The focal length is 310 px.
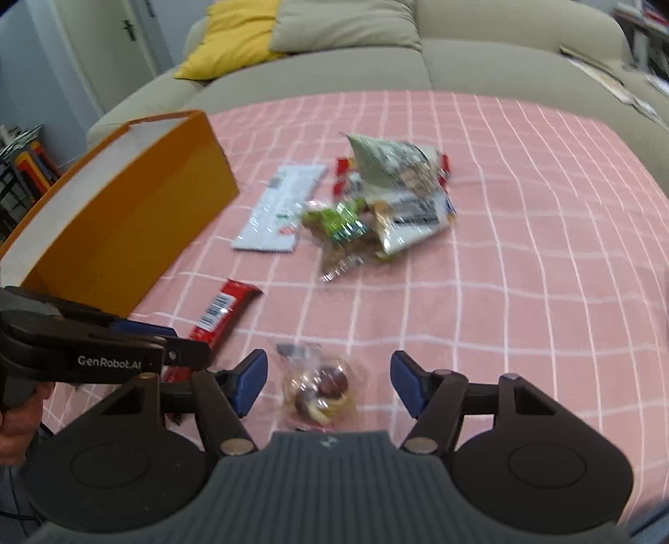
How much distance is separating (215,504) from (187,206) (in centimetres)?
30.6

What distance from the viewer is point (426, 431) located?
0.203 feet

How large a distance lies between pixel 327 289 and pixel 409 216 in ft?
0.28

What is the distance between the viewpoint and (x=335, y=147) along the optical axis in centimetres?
37.2

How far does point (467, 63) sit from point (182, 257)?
732 mm

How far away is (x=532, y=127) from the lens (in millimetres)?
347

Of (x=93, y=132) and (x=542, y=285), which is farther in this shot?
(x=93, y=132)

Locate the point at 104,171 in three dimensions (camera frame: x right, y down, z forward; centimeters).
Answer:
(-33.5, -16.4, 35.0)

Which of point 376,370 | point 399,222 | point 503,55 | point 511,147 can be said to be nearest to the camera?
point 376,370

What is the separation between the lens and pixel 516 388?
78mm

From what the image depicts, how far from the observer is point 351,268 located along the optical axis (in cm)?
24.6

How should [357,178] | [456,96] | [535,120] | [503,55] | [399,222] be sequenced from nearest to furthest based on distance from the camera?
[399,222], [357,178], [535,120], [456,96], [503,55]

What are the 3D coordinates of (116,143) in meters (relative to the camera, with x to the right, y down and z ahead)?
(-0.317, -0.206, 0.348)

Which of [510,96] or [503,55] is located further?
[503,55]

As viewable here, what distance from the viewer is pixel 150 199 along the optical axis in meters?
0.25

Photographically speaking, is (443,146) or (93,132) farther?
(93,132)

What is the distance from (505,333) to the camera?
19.2 centimetres

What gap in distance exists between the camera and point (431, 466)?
1.92 inches

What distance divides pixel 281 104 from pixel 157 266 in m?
0.40

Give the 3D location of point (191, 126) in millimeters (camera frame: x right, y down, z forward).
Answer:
(-138, -154, 258)

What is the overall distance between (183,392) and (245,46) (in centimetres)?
104.9

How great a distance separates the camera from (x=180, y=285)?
0.889 ft

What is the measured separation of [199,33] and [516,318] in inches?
57.85
